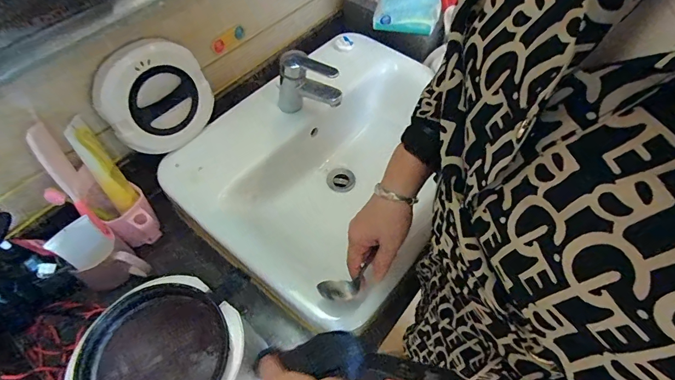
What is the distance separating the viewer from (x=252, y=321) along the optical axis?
0.607m

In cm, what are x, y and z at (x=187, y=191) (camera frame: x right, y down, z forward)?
(-23.4, 0.3, 61.2)

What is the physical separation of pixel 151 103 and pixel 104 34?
11.5 cm

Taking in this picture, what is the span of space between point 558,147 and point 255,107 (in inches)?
24.53

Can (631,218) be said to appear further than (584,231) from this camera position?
No

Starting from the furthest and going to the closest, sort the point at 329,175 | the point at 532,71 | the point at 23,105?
the point at 329,175
the point at 23,105
the point at 532,71

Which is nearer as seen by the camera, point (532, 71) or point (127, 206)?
point (532, 71)

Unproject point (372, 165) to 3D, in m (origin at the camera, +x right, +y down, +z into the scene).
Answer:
(0.074, -0.052, 0.809)

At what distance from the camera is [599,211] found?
15.6 centimetres

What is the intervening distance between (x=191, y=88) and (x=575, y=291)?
0.627m

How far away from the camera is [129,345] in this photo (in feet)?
1.421

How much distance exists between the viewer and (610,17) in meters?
0.145

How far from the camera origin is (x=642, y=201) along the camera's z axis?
5.46 inches

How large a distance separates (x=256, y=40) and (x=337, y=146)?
26.1cm

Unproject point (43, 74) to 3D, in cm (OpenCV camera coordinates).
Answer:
(-36.6, -14.4, 49.7)

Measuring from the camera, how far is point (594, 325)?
0.166 m

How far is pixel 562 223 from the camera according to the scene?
0.175 meters

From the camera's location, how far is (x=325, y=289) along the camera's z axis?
19.64 inches

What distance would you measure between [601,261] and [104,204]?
66.2cm

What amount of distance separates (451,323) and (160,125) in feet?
1.735

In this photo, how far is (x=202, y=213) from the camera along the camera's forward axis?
0.605 metres

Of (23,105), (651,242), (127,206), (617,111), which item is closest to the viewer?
(651,242)

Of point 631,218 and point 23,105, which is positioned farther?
point 23,105
